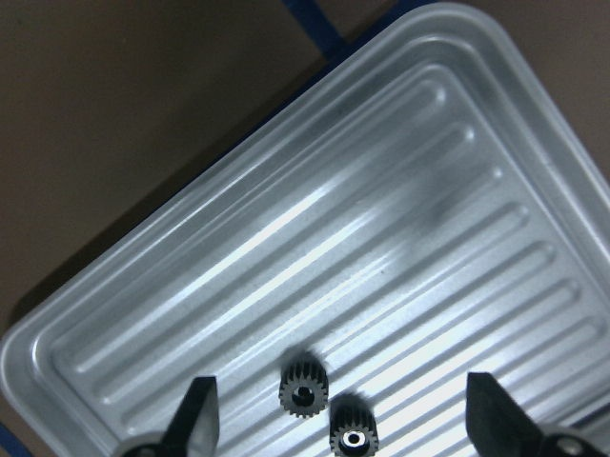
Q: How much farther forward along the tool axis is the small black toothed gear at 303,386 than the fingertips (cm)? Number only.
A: 4.1
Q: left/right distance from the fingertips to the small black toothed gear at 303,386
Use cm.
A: left 1.3
